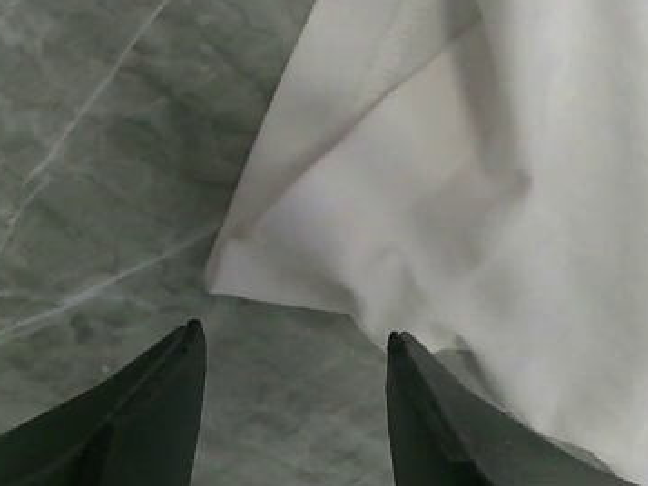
L/R of the white cloth at x=480, y=200 w.r.t. gripper: Right.
end effector approach distance the white cloth at x=480, y=200: 5.8 cm.
